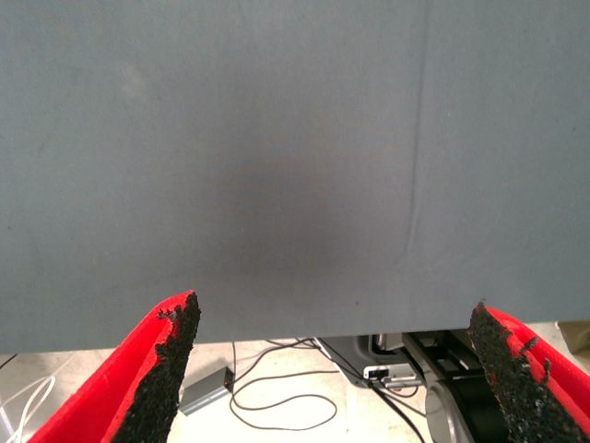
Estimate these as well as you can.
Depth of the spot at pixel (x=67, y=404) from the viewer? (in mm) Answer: 60 mm
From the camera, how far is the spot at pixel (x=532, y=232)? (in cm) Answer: 26.1 cm
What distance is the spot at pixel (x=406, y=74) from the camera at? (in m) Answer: 0.216 m
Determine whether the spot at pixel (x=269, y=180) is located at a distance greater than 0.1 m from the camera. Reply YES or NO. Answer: YES
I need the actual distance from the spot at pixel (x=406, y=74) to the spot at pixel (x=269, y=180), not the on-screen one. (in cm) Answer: 10.6 cm
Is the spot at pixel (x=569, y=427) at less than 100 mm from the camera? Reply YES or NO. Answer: YES
